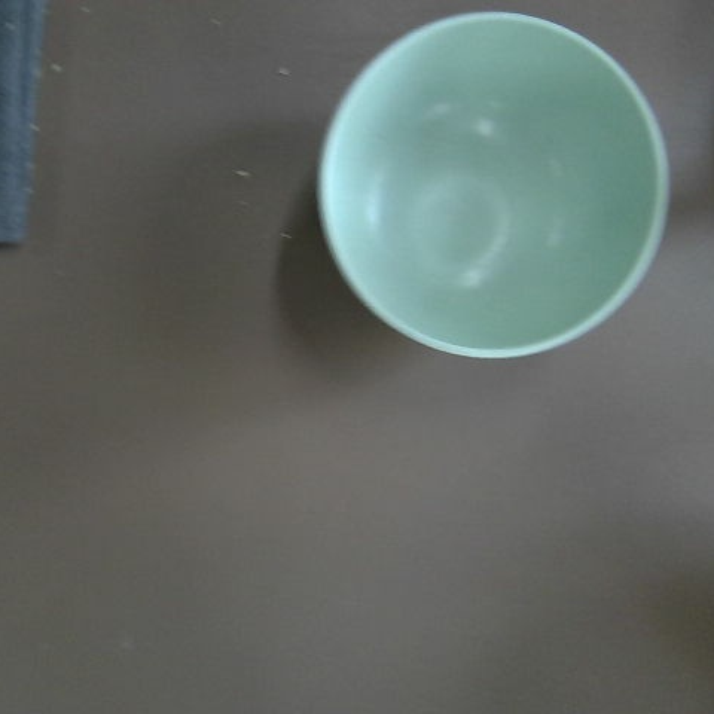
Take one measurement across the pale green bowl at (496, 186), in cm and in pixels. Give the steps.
Actual size ≈ 13.6 cm
Edges: (320, 185), (667, 185)
Size in the image = 667 − 320 = 347 px
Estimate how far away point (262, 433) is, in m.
0.310
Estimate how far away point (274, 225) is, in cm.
31.3
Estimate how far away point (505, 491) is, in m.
0.315
